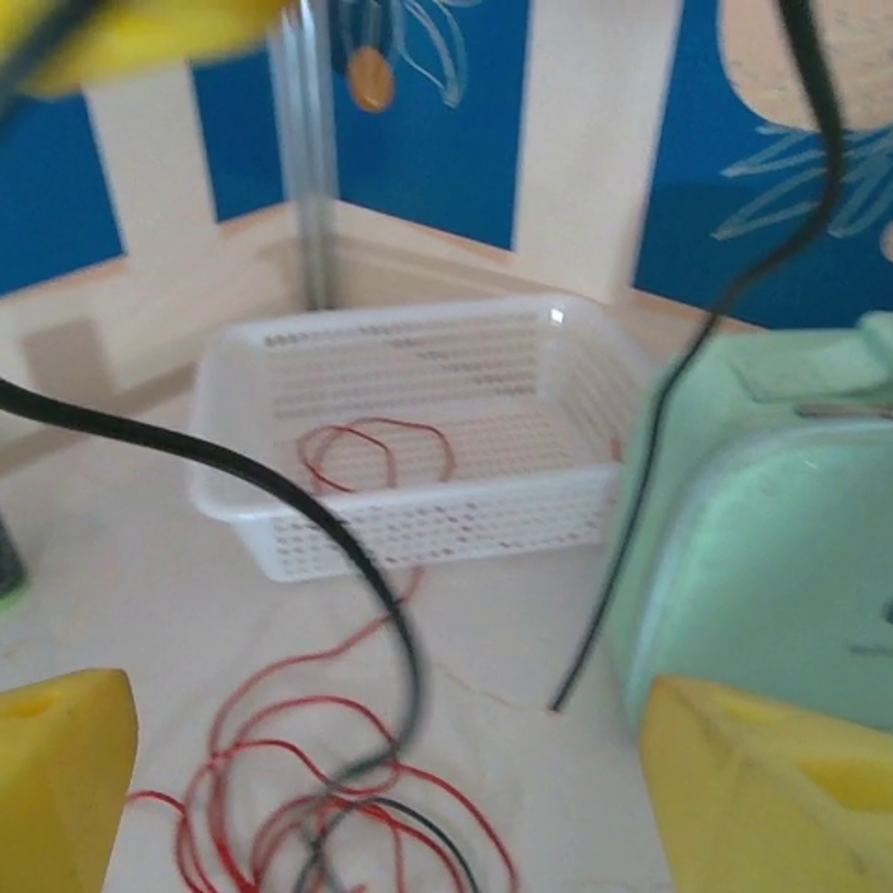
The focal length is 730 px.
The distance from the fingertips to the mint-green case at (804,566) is 30 cm.
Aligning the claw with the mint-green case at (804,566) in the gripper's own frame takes 19 cm right and 12 cm down.
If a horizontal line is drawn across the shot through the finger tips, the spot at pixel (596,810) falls below it.
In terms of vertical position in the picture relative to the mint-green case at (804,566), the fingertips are further down.
